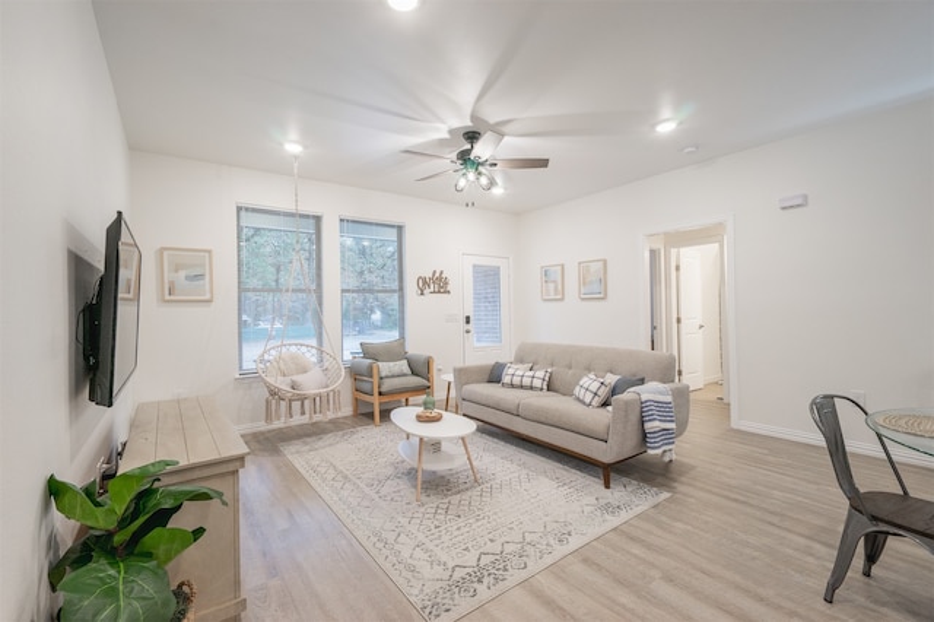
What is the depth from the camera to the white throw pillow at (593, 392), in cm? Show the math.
Edges: (573, 390), (611, 390)
Real size across the view ≈ 30.3 cm
Size in the image = 611 − 573 = 38 px
Focal length ≈ 410 px
Depth = focal length × real size / size in the image = 410 × 30.3 / 38 = 326.9 cm
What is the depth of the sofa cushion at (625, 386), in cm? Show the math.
Edges: (610, 394), (645, 378)
Real size across the view ≈ 29.8 cm
Size in the image = √((645 − 610)² + (394 − 378)²) = 38 px
Depth = focal length × real size / size in the image = 410 × 29.8 / 38 = 321.5 cm
